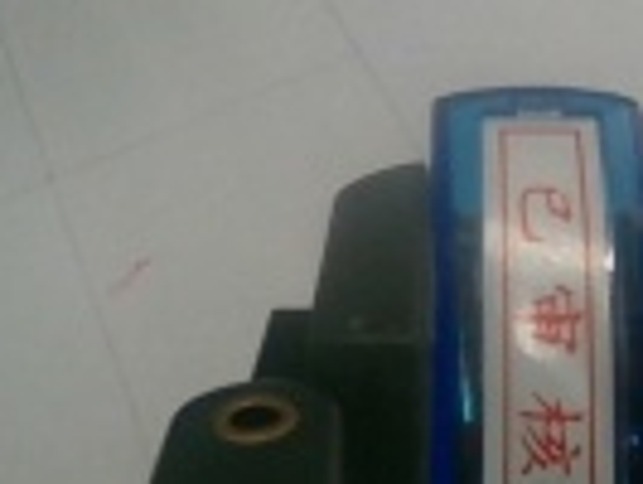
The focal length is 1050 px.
is the spot at pixel 630,389 nearer to camera compared to the spot at pixel 239,326 -> yes
Order the spot at pixel 500,438 and the spot at pixel 74,210 by distance to the camera: which is closest? -> spot at pixel 500,438
Given the spot at pixel 31,350 and the spot at pixel 505,239, return the one closer to the camera. -> spot at pixel 505,239
Measure the straight-line distance from the spot at pixel 505,239 to the spot at pixel 118,104. [m] Digits only. -> 0.233
What is the depth value of the spot at pixel 118,104 (m)? Digits only. -> 0.306
